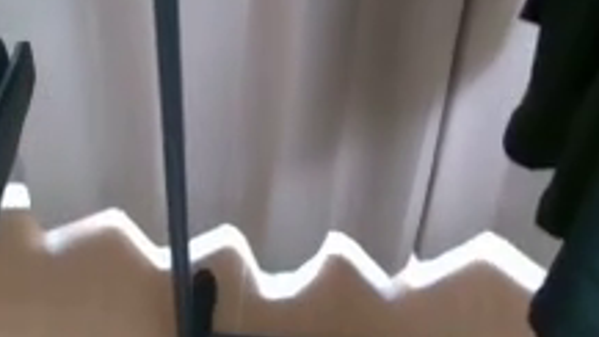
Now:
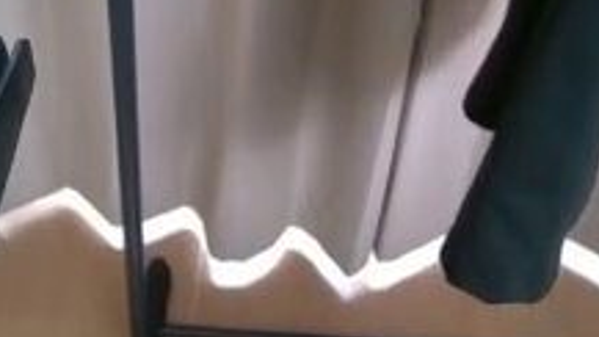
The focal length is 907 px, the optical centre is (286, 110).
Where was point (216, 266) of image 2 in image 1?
[262, 278]
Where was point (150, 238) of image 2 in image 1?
[197, 254]
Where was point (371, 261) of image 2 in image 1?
[411, 272]
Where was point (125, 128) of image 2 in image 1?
[172, 154]
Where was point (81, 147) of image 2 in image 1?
[128, 162]
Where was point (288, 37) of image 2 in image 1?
[329, 58]
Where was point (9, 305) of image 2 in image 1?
[60, 314]
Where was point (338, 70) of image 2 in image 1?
[377, 89]
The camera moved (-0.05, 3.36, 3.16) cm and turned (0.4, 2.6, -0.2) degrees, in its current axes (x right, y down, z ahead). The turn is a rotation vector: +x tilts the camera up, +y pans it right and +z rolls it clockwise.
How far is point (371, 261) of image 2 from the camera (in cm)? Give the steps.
In image 1: (411, 272)
Lens distortion: small
Corrected for the turn = (411, 272) rotated by (-0.4, -2.6, 0.2) degrees = (369, 278)
Parallax in y = 278 - 261 = 17 px
Pixels from centre = 278 - 110 = 168 px
Depth = (focal length * move down - pixels from centre * move ahead) / parallax = (907 * 3.36 - 168 * 3.16) / 17 = (3047.52 - 530.88) / 17 = 2516.64 / 17 = 148.0 cm
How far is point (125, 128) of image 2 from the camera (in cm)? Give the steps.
In image 1: (172, 154)
Lens distortion: small
Corrected for the turn = (172, 154) rotated by (-0.4, -2.6, 0.2) degrees = (130, 160)
Parallax in y = 160 - 128 = 32 px
Pixels from centre = 160 - 110 = 50 px
Depth = (focal length * move down - pixels from centre * move ahead) / parallax = (907 * 3.36 - 50 * 3.16) / 32 = (3047.52 - 158) / 32 = 2889.52 / 32 = 90.3 cm
